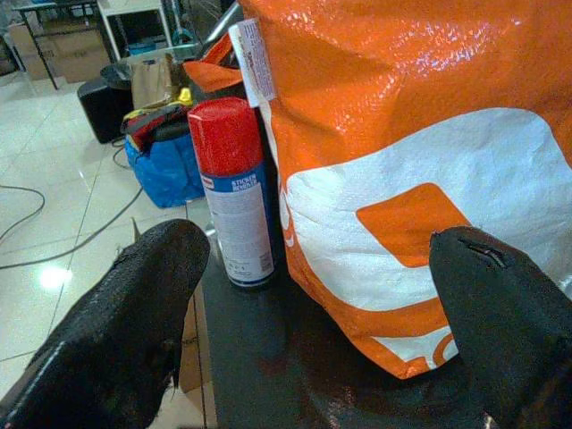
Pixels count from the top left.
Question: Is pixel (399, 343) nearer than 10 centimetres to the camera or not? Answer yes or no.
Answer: No.

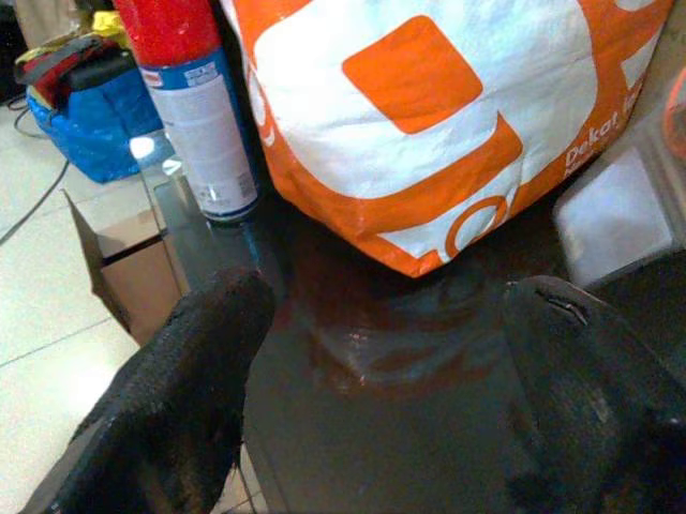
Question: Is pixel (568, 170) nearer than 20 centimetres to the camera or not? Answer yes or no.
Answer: No.

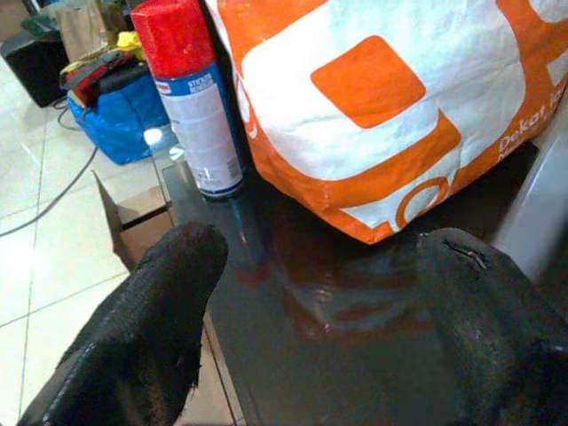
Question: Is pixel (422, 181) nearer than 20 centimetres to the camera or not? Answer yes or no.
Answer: No.

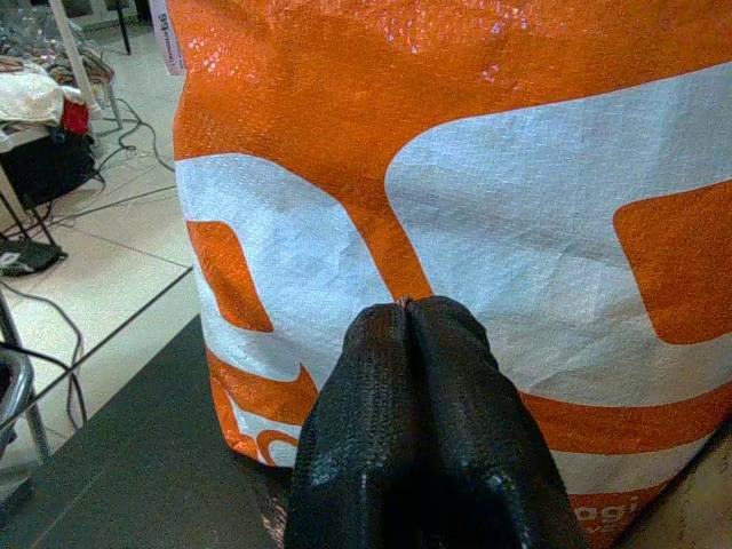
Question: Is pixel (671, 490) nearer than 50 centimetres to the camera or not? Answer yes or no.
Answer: Yes.

